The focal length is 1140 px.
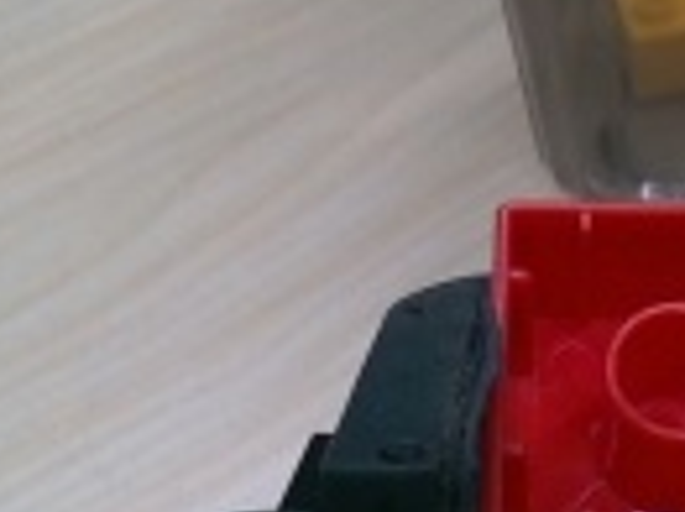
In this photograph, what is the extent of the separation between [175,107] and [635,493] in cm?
24.3

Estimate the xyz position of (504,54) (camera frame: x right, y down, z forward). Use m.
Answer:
(0.044, -0.054, 0.307)

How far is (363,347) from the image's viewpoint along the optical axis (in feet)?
0.816

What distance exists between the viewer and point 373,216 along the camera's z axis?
274mm

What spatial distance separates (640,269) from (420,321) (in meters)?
0.024

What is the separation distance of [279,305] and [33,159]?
0.300ft

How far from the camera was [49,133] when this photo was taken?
1.060 feet

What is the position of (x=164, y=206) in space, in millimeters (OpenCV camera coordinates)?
(-41, -12, 293)

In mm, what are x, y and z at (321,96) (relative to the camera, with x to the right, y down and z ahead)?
(-4, -42, 310)

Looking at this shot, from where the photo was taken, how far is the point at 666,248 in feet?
0.346

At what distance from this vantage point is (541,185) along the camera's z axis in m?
0.270

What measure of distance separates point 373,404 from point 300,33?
0.257 metres

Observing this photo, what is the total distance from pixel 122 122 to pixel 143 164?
1.9 centimetres

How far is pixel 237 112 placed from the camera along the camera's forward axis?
1.026 feet

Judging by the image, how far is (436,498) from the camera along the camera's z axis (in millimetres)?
73

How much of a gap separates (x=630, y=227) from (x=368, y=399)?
0.034 meters

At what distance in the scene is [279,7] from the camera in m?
0.341

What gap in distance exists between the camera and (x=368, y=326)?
0.827 ft
